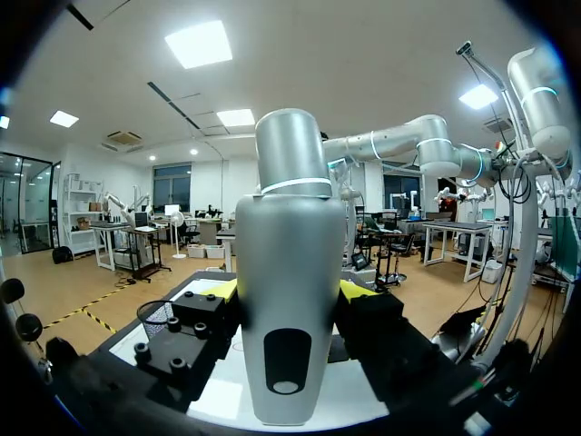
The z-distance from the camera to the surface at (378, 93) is 212.7 centimetres.
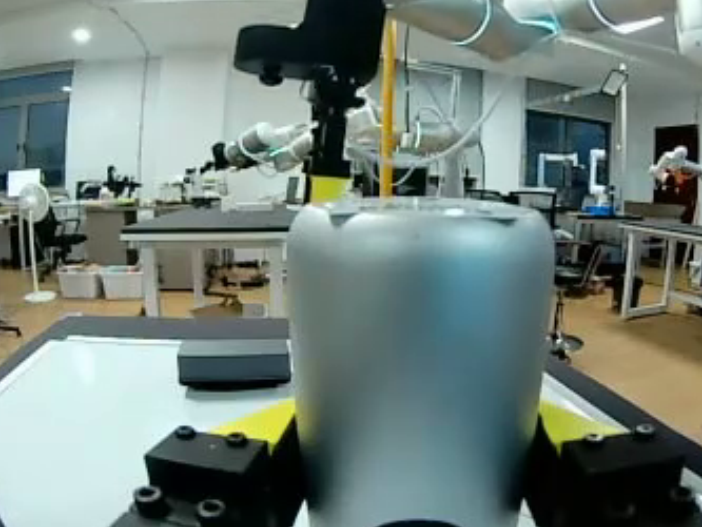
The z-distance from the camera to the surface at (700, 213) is 470.3 centimetres.
